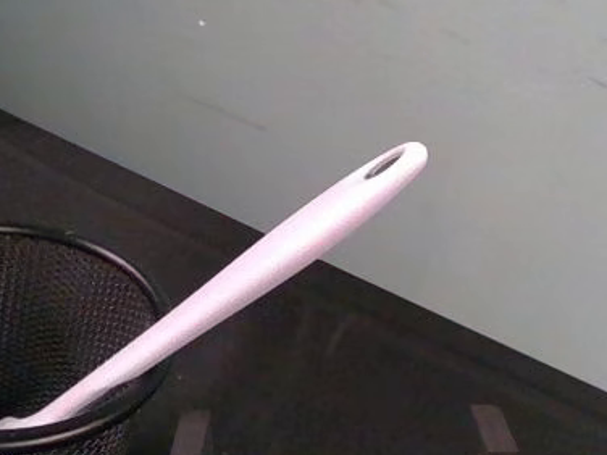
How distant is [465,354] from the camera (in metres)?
0.404

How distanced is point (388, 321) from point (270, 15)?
16.67 inches

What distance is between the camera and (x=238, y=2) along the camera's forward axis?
701mm

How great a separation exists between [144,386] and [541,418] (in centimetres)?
29.0

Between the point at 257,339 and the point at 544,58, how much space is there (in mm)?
448

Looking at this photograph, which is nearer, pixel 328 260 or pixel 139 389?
pixel 139 389

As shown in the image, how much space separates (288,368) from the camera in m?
0.350

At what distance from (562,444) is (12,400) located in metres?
0.296

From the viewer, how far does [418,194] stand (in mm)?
732

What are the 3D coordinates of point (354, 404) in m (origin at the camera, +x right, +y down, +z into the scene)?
(0.027, 0.094, 0.345)

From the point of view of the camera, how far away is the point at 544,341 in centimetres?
76.4

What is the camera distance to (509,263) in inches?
28.93

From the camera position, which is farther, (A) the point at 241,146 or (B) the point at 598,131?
(A) the point at 241,146

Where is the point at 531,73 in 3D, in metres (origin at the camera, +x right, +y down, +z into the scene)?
(0.233, -0.158, 0.643)

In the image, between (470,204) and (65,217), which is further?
(470,204)

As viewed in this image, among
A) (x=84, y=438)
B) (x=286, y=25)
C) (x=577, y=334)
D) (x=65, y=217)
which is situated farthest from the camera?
(x=577, y=334)

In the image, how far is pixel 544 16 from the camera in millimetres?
618

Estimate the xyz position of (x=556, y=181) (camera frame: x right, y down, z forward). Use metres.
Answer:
(0.270, -0.050, 0.681)

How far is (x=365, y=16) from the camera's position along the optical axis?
2.190 ft

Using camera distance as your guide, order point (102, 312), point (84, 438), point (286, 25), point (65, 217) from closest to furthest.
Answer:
point (84, 438) → point (102, 312) → point (65, 217) → point (286, 25)

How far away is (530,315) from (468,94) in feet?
0.901

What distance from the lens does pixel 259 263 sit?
5.71 inches

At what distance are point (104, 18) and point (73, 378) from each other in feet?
2.085
